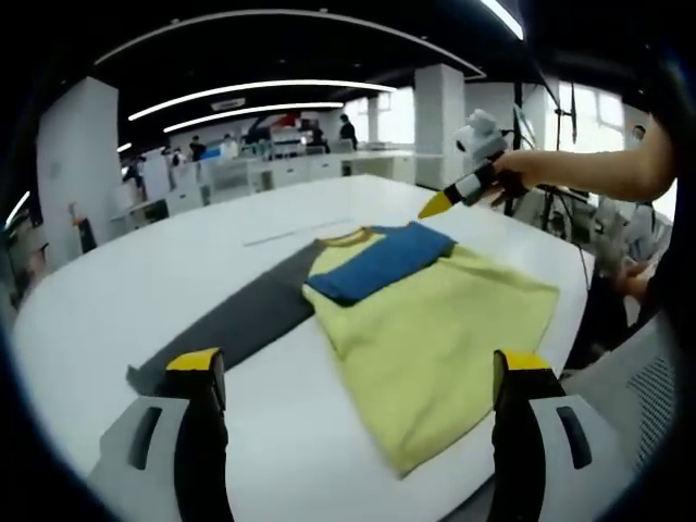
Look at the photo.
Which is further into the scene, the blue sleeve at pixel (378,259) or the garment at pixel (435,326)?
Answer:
blue sleeve
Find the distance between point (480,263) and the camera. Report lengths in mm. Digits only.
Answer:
385
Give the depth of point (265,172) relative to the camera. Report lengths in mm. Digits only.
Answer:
2208
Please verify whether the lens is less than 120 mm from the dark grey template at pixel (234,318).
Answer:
No.
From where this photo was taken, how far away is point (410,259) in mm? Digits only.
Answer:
398
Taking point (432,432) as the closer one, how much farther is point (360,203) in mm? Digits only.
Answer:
593
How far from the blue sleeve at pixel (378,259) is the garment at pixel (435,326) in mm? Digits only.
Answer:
171
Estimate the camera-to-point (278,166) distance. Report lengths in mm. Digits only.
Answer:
2218
